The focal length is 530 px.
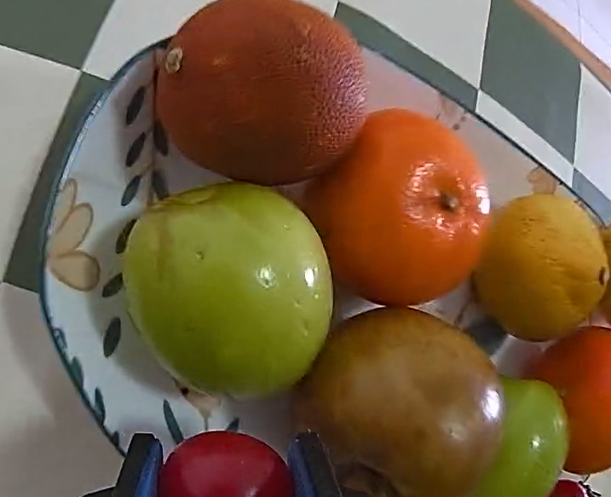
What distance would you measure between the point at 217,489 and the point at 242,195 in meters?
0.07

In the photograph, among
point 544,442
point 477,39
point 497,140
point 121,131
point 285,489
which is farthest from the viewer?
point 477,39

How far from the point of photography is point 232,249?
0.380 ft

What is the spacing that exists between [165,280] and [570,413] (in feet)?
0.55

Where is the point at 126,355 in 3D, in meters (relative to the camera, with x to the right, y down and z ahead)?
(-0.052, 0.031, 0.143)

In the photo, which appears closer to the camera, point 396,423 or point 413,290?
point 396,423

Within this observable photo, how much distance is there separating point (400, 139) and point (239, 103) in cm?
5.1

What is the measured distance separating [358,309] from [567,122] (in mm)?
186

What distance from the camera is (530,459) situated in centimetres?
16.0

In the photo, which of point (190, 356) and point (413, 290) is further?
point (413, 290)

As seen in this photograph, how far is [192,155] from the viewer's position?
131 millimetres

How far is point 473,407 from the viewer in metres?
0.13

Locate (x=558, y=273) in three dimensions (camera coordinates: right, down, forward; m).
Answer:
(0.091, 0.006, 0.172)

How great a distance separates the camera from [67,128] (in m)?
0.15

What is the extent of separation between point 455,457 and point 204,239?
8.6cm

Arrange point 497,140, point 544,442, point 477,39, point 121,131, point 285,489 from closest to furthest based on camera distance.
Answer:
point 285,489 → point 121,131 → point 544,442 → point 497,140 → point 477,39

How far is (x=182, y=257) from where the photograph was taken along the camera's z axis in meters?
0.11

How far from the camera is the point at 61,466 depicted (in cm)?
14.5

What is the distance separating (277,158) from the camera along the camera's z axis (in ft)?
0.42

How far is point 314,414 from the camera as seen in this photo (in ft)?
0.45

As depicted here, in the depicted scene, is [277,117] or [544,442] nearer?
[277,117]

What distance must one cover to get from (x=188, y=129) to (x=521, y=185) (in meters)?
0.15

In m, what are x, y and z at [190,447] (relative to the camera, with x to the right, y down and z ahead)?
(-0.027, 0.047, 0.115)
